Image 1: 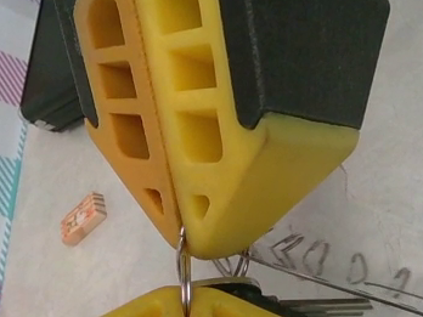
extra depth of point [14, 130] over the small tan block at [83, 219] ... 23 cm
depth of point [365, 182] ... 31 cm
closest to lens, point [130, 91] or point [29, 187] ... point [130, 91]
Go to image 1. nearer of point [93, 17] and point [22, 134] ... point [93, 17]
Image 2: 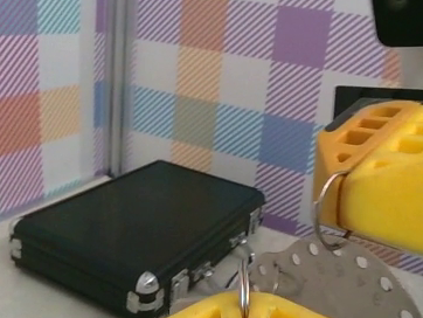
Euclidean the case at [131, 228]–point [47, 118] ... 31 cm
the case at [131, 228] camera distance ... 56 cm
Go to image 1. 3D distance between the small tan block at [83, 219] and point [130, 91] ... 41 cm
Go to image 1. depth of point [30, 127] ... 68 cm
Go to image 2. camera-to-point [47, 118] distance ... 77 cm
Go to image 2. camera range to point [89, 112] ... 86 cm
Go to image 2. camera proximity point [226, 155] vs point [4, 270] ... point [4, 270]
